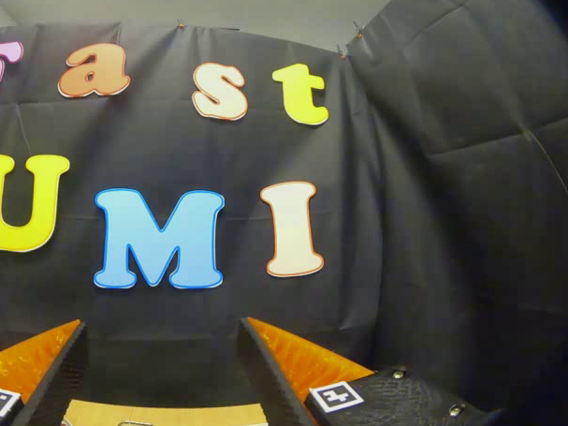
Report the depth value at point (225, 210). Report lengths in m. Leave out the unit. 0.83
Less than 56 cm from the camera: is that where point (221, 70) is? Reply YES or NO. NO
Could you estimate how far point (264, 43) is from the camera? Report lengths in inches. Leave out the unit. 40
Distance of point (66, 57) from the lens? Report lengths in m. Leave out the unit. 0.71
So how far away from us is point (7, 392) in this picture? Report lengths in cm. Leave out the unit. 5
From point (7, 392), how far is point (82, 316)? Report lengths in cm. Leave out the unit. 77
